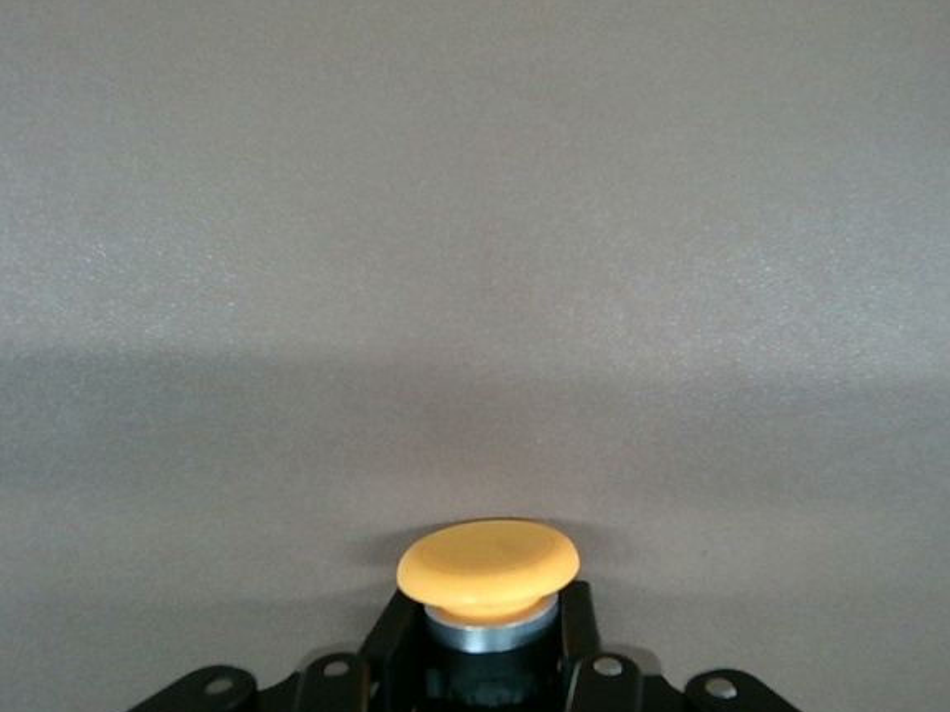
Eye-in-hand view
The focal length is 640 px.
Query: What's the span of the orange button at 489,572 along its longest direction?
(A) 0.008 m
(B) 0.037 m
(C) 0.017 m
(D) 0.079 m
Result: B
